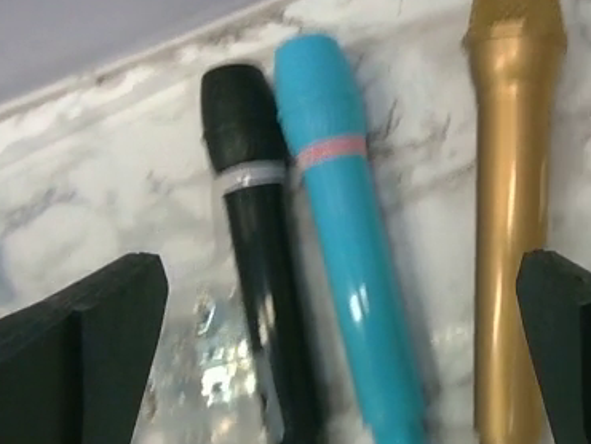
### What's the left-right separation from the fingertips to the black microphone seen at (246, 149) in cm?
5.7 cm to the left, more or less.

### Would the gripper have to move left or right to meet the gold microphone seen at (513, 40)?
My answer: right.

